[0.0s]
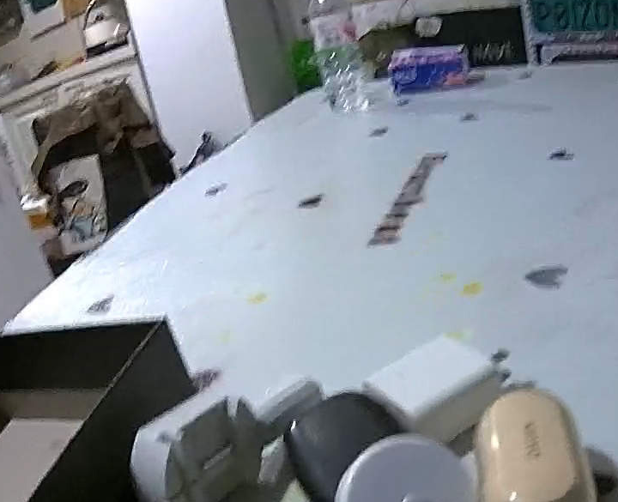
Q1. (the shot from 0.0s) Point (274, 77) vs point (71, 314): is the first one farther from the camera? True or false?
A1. True.

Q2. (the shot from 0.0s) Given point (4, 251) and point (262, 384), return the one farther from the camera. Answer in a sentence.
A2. Point (4, 251) is deeper.

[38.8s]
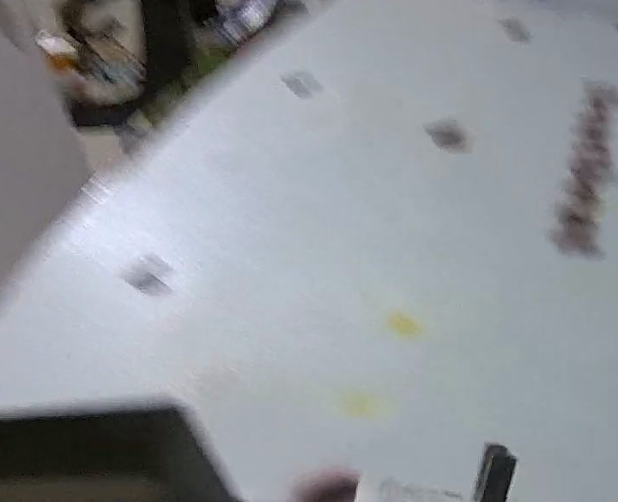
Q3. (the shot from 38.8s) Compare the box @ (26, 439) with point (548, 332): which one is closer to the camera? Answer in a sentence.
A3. The closer one is the box @ (26, 439).

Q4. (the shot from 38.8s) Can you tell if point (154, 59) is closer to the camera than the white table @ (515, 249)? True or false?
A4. False.

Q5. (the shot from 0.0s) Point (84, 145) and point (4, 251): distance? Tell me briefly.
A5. 35 cm

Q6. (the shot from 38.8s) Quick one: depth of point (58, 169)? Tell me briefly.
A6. About 132 cm.

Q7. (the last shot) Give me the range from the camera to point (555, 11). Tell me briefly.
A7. Roughly 63 cm from the viewpoint.

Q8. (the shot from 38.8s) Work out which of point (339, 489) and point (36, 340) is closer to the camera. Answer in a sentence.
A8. That would be point (339, 489).

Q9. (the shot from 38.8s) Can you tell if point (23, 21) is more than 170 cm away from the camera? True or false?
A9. False.

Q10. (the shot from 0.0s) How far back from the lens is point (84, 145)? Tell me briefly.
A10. Looks like 159 cm.

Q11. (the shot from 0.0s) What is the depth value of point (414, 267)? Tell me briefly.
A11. 45 cm from the camera.

